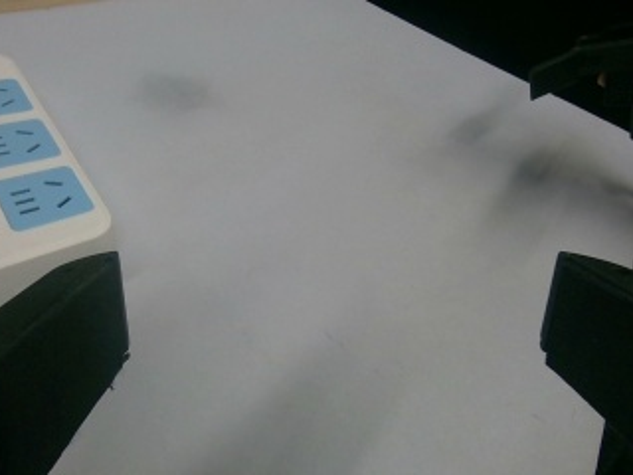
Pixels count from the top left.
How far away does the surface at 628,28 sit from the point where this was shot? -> 13.1 inches.
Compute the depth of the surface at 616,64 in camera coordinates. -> 12.6 inches.
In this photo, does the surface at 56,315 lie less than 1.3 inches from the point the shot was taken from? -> No.
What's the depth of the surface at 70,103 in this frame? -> 11.1 inches.
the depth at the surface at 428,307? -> 9.9 inches.
